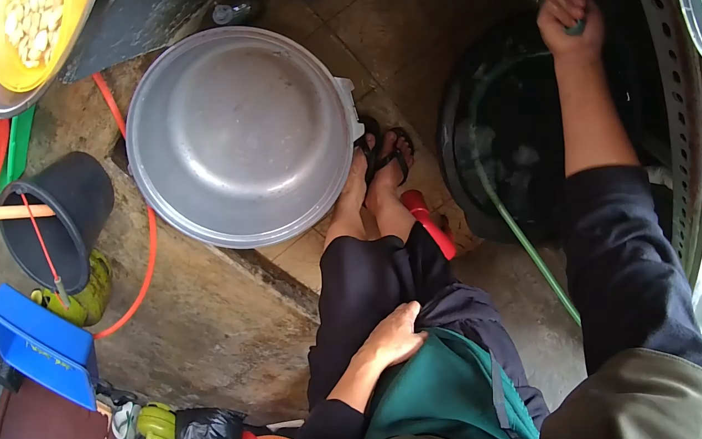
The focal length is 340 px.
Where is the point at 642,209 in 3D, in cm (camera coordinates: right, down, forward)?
(24.7, -1.4, 21.1)

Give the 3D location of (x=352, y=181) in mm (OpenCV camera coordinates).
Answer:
(3, -92, 826)

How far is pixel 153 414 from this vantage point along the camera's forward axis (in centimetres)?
135.5

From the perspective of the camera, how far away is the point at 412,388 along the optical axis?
387 mm

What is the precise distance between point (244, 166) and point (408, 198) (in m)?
0.46

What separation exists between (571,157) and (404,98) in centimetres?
57.8

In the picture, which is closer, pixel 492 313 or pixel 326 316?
pixel 492 313

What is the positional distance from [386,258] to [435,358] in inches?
9.08

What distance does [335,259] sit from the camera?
623mm

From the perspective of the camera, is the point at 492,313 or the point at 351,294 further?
the point at 351,294

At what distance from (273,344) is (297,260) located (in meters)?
0.35

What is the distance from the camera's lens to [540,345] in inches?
27.79

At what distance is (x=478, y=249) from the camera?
1.03m

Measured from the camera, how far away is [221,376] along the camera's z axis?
129.0 centimetres

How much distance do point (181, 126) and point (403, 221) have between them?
590 millimetres

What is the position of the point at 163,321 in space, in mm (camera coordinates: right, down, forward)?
(-698, 355, 1069)

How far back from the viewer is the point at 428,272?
1.961 feet

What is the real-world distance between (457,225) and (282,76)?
0.67 m

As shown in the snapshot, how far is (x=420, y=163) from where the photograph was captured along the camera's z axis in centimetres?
94.1

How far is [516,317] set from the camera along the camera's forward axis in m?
0.80
